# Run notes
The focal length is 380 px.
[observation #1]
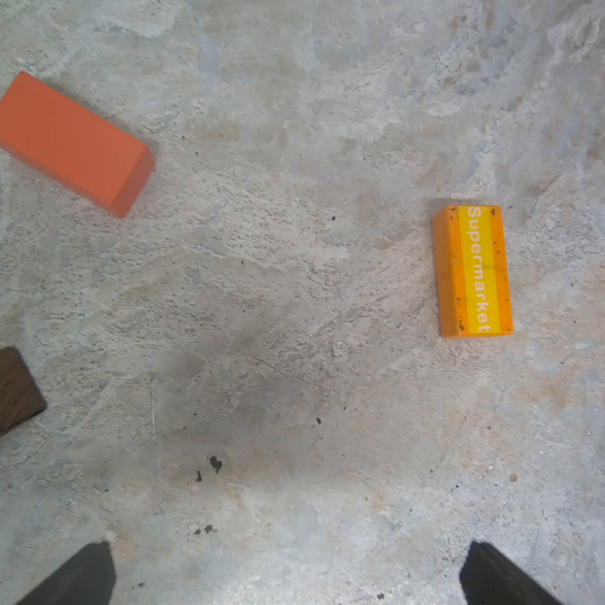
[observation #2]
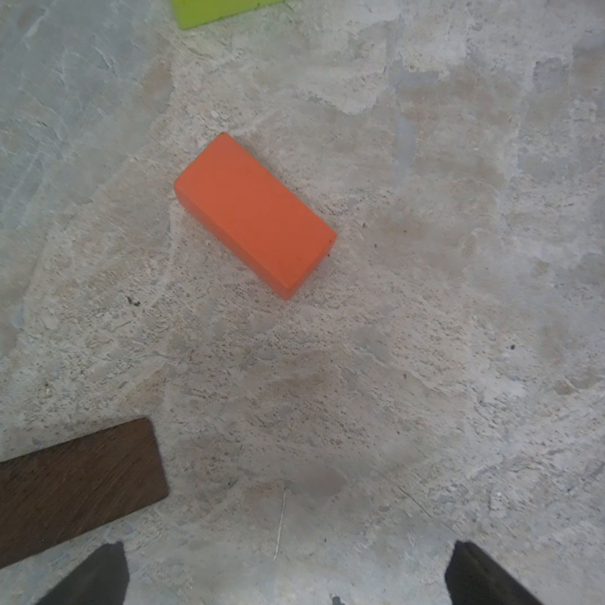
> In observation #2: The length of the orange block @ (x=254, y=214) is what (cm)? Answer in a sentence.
Measured along its longest side, the orange block @ (x=254, y=214) is about 6.2cm.
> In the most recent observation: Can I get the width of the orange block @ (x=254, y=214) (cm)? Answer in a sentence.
Side to side, the width of the orange block @ (x=254, y=214) is about 3.2cm.
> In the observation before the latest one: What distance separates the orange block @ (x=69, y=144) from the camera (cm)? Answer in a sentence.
The z-distance from the camera to the orange block @ (x=69, y=144) is 15.9cm.
